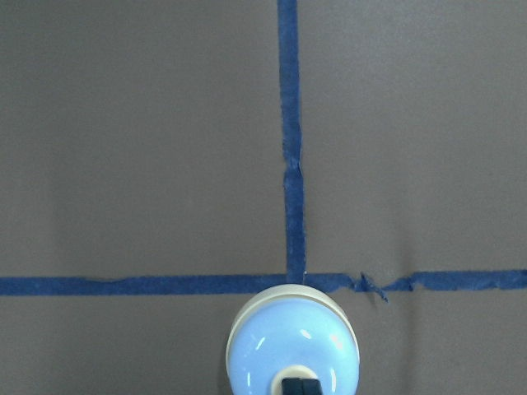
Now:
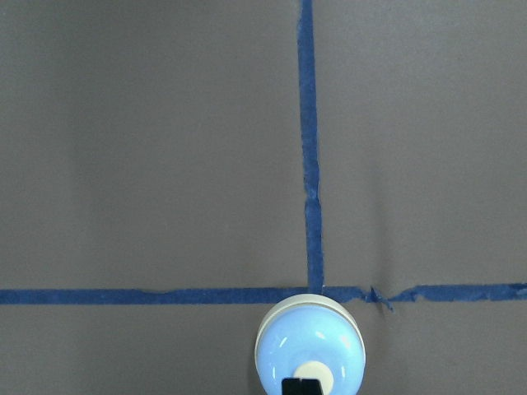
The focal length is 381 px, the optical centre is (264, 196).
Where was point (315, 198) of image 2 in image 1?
[296, 168]
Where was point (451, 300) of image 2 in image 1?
[454, 289]
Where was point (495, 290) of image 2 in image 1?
[505, 276]
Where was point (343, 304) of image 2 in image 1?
[329, 293]
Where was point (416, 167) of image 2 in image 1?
[415, 132]
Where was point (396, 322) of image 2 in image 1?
[390, 315]
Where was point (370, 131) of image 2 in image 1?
[362, 88]
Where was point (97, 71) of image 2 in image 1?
[32, 10]
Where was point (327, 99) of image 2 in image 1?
[311, 49]
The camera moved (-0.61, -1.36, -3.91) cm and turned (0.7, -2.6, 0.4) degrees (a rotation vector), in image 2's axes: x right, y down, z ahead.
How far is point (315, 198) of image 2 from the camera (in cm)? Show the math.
In image 1: (296, 168)
Lens distortion: small
With the camera's turn undone = (296, 168) rotated by (-0.7, 2.6, -0.4) degrees = (313, 172)
Shift in y = 172 - 198 = -26 px
Pixels from centre = 172 - 196 = -24 px
Depth = (focal length * move down - pixels from centre * move ahead) / shift = (381 * (-1.36) - (-24) * (-3.91)) / (-26) = (-518.16 - 93.84) / (-26) = -612 / (-26) = 23.5 cm
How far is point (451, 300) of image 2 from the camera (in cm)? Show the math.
In image 1: (454, 289)
Lens distortion: small
With the camera's turn undone = (454, 289) rotated by (-0.7, 2.6, -0.4) degrees = (477, 295)
Shift in x = 477 - 451 = 26 px
Pixels from centre = 477 - 264 = 213 px
Depth = (focal length * move right - pixels from centre * move ahead) / shift = (381 * (-0.61) - 213 * (-3.91)) / 26 = (-232.41 - (-832.83)) / 26 = 600.42 / 26 = 23.1 cm
